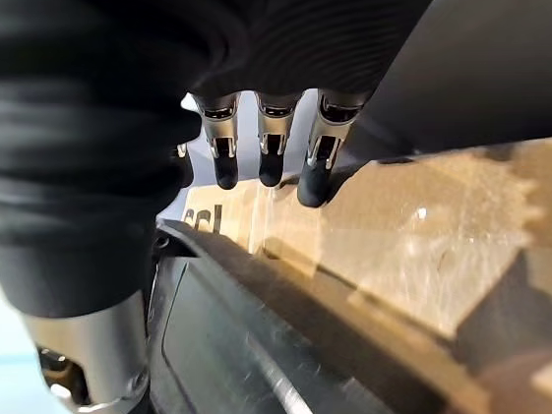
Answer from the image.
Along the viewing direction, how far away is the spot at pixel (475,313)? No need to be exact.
3 inches
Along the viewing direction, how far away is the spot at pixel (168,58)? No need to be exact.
2 inches
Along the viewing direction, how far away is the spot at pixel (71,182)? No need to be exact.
2 inches
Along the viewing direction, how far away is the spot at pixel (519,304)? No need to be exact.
3 inches
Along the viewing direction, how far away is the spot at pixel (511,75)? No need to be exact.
5 inches
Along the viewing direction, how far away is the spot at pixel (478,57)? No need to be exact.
5 inches
